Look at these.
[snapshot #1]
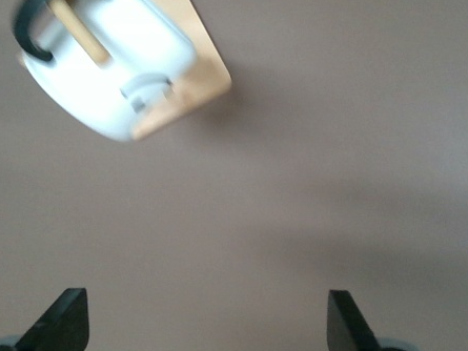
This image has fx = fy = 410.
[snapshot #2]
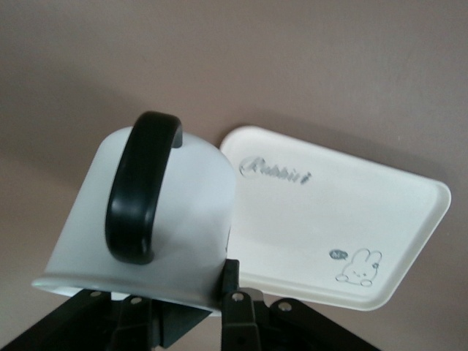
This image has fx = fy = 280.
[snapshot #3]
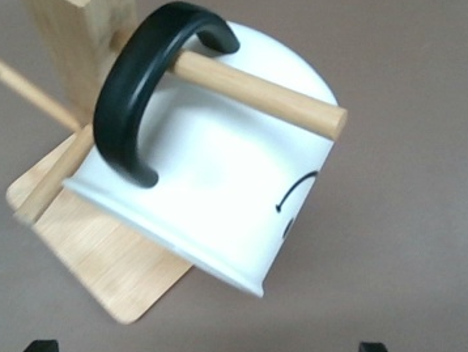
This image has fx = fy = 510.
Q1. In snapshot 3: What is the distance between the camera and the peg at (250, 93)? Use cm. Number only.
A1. 14.9

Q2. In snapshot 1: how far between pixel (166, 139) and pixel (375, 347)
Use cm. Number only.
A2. 46.7

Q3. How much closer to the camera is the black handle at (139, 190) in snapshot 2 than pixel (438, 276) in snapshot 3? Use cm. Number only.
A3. 38.9

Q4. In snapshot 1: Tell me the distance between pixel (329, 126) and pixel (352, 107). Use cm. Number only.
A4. 3.9

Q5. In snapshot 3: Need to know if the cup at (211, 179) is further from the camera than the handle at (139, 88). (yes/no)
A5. Yes

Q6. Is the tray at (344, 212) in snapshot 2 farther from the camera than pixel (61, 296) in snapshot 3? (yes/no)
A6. No

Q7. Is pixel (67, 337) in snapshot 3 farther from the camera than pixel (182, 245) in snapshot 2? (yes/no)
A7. Yes

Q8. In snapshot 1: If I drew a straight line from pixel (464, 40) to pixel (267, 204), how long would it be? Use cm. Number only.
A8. 33.1

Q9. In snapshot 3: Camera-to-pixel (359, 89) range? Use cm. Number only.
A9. 52.1

